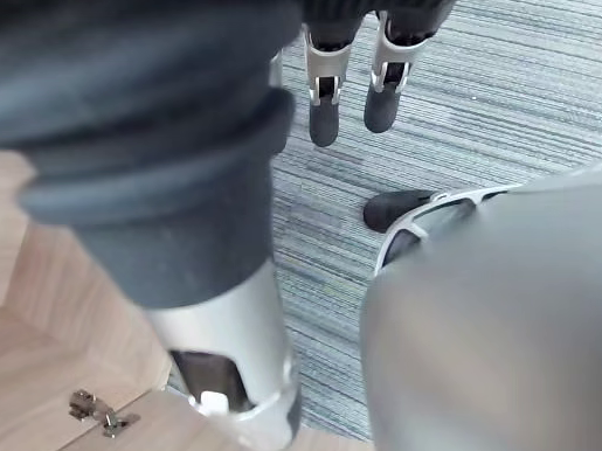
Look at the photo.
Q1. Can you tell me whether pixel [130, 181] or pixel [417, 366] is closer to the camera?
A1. Pixel [130, 181].

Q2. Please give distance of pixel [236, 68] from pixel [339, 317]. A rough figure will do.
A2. 60 centimeters.

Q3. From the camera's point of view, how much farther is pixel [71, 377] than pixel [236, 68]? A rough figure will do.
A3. 50 centimeters.

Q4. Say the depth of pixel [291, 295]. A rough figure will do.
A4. 63 centimeters.

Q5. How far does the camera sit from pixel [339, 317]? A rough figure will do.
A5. 61 centimeters.

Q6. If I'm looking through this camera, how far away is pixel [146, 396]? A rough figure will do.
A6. 59 centimeters.

